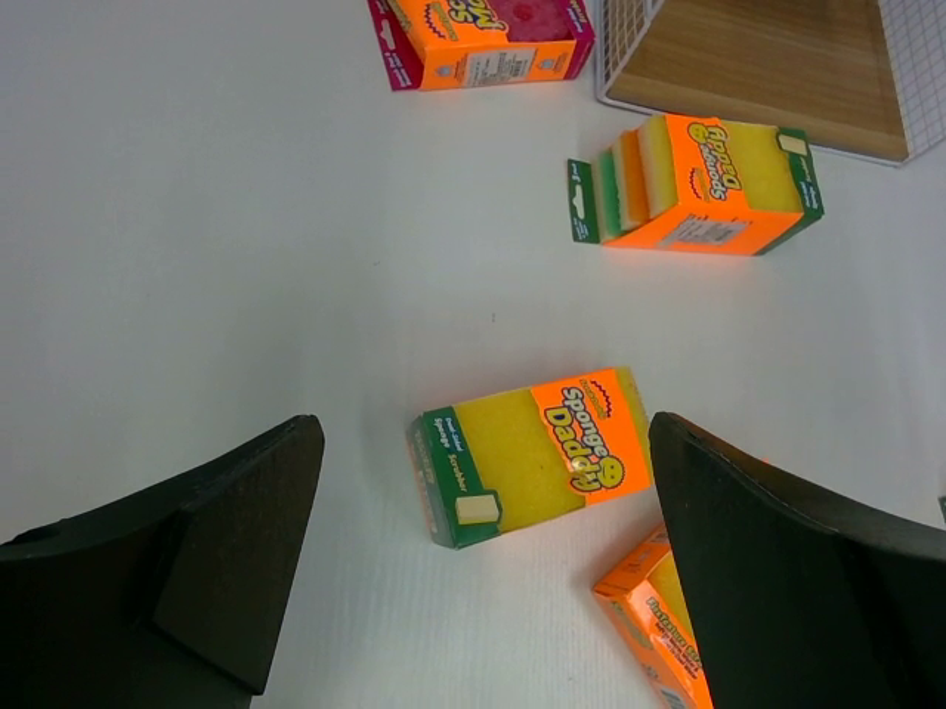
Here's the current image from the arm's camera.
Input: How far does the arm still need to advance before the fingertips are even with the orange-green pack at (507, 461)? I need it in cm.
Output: 6.9cm
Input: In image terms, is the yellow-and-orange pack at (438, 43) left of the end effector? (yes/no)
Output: yes
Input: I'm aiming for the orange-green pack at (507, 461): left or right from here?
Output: right
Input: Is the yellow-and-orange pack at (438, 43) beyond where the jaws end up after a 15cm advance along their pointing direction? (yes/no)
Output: yes
